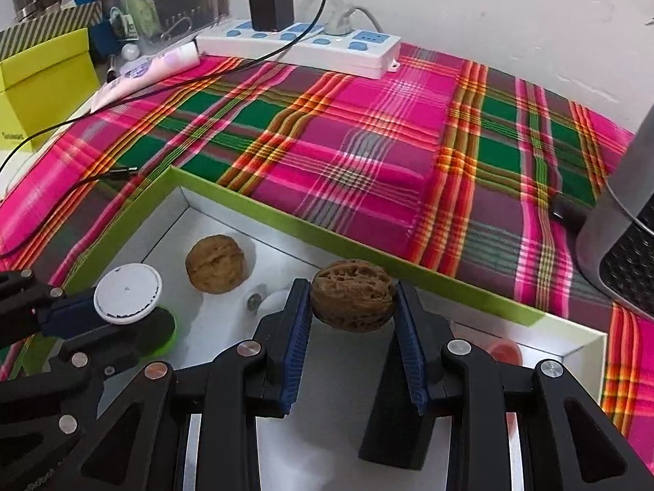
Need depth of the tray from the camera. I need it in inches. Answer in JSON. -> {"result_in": 5.1}
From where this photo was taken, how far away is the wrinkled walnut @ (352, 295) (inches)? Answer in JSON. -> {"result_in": 4.0}
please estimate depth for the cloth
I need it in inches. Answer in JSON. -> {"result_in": 8.6}
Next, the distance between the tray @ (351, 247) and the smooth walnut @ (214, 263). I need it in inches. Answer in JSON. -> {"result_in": 2.5}
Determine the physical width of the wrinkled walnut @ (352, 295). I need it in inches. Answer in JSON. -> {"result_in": 1.2}
